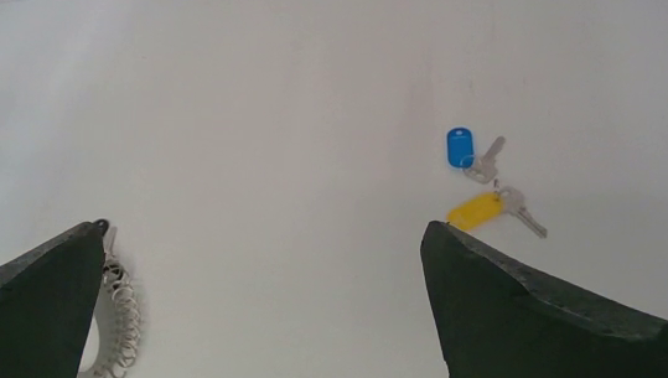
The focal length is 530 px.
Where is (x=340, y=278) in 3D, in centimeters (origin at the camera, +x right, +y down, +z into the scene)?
(0.4, 7.4, 45.0)

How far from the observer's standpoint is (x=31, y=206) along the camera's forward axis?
55.6cm

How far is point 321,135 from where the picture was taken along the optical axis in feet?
1.77

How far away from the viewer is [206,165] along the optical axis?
545 millimetres

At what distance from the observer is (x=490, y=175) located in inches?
18.89

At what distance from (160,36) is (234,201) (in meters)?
0.31

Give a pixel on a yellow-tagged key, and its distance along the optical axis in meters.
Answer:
[476, 211], 0.458 meters

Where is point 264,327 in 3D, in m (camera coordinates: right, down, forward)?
(-0.058, 0.113, 0.435)

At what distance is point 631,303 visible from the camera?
15.86 inches

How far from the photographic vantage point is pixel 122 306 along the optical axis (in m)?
0.47

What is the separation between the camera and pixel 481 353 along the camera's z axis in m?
0.11

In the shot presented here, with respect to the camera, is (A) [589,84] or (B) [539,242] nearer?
(B) [539,242]

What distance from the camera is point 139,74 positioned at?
652 millimetres

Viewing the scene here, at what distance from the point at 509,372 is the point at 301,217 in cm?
39.3

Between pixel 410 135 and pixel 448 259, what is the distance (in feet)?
1.30

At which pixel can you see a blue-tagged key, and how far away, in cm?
[460, 146], 49.8 cm

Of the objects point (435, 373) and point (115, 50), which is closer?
point (435, 373)

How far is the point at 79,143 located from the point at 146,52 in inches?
6.17

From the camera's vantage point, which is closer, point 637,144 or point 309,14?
point 637,144
